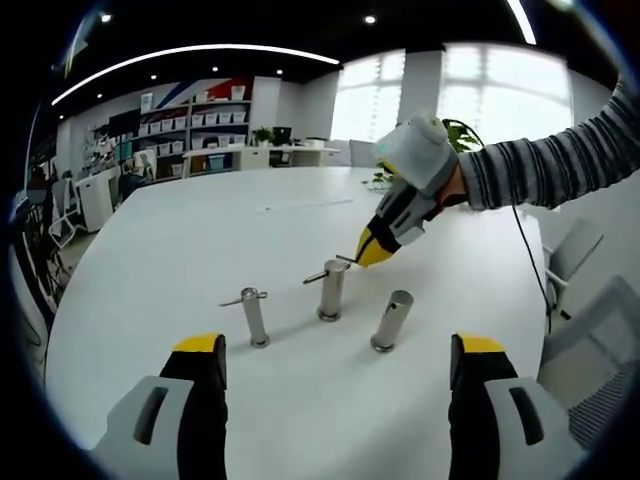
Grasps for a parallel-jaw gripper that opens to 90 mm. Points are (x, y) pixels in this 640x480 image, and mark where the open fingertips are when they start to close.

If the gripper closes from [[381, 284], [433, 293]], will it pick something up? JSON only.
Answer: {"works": false, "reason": "misses"}

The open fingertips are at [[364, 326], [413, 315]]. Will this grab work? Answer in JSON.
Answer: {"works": true}

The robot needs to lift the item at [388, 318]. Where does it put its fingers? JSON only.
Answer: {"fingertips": [[371, 313], [413, 330]]}

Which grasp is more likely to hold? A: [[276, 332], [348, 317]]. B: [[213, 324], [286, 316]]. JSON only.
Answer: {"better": "B", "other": "misses"}

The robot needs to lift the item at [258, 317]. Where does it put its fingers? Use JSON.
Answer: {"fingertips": [[204, 328], [293, 309]]}

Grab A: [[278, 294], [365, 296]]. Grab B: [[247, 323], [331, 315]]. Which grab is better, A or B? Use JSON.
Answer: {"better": "A", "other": "misses"}

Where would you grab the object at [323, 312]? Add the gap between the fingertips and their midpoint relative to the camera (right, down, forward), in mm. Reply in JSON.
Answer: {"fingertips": [[317, 272], [354, 308]], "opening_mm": 62, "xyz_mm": [1, 44, 208]}

